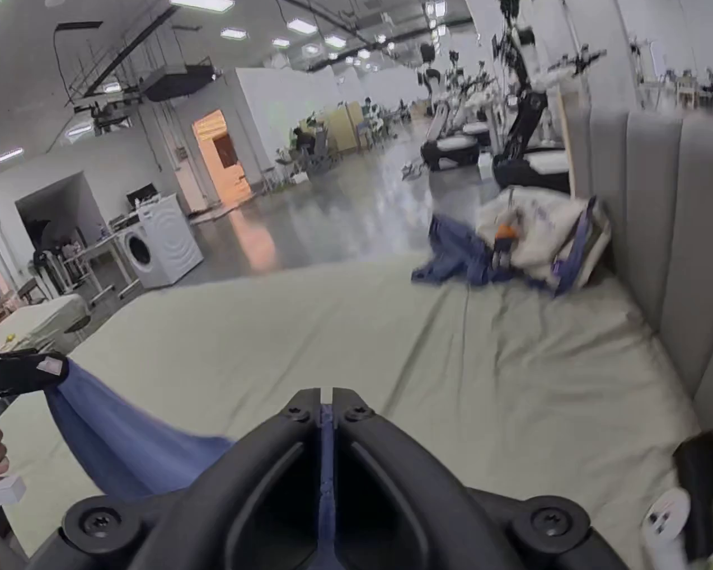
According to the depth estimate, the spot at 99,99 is 4.72m from the camera.
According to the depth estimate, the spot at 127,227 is 2.71m from the camera.
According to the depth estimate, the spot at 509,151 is 2.11m from the camera.
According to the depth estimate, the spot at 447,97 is 3.25m from the camera.
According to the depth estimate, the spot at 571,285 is 0.59m from the camera.
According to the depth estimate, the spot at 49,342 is 1.35m from the camera.
